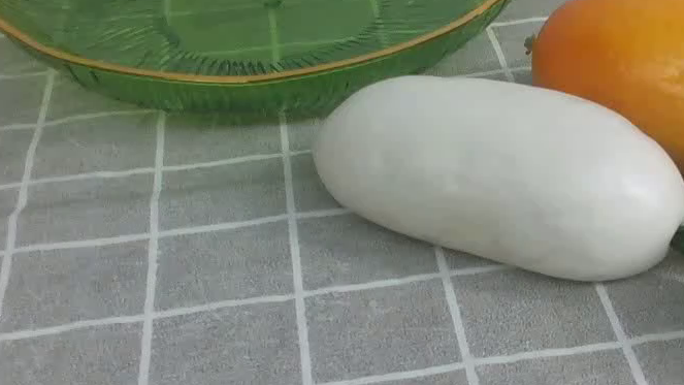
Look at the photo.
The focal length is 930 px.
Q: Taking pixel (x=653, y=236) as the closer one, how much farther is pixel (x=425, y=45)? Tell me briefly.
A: About 2.8 inches.
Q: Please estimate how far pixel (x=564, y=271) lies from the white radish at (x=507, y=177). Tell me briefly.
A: That's roughly 1.5 inches.
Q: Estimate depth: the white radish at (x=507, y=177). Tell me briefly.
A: 10.8 inches, roughly.
